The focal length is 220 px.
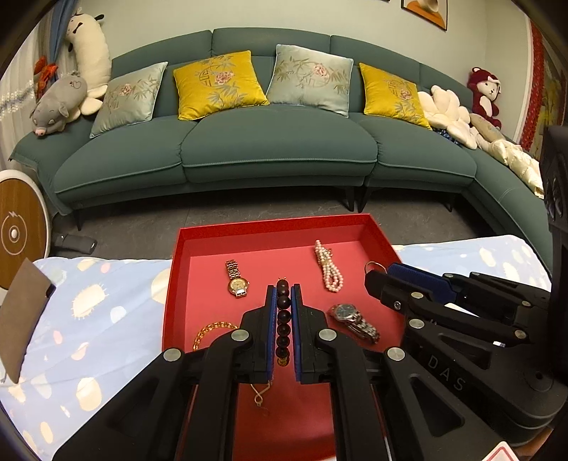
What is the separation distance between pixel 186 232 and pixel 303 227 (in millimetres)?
140

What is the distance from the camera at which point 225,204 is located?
982 millimetres

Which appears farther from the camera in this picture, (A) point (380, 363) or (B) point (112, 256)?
(B) point (112, 256)

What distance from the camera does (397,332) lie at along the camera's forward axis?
20.5 centimetres

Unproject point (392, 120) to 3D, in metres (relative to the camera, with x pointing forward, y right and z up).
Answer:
(0.884, 0.529, 0.586)

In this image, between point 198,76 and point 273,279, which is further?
point 198,76

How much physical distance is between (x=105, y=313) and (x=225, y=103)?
36.59 inches

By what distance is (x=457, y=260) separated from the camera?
283 mm

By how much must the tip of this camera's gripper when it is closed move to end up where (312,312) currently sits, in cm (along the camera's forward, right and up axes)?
(-3.8, 1.2, 0.2)

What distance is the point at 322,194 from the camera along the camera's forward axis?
106.9 cm

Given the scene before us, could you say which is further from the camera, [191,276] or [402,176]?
[402,176]

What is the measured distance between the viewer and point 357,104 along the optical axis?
3.272ft

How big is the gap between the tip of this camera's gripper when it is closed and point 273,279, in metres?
0.122

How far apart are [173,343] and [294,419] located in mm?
125

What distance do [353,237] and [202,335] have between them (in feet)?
0.744

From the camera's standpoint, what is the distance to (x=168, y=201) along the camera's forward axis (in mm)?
989

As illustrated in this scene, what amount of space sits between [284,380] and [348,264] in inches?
6.39

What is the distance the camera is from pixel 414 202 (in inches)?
43.03

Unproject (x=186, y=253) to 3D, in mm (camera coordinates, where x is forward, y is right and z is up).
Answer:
(248, -119, -18)

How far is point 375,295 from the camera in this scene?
0.134 metres

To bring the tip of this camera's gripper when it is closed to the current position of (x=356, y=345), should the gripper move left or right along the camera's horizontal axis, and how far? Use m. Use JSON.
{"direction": "right", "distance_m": 0.026}

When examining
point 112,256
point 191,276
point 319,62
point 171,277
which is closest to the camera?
point 171,277

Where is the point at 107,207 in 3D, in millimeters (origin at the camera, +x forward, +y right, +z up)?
(945, -1013, 178)

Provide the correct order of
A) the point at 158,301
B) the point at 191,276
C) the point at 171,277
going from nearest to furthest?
the point at 171,277
the point at 158,301
the point at 191,276

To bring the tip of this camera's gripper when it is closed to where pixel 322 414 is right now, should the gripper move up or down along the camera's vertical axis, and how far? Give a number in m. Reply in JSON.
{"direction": "down", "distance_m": 0.120}

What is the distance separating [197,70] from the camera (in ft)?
2.529

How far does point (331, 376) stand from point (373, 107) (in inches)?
47.77
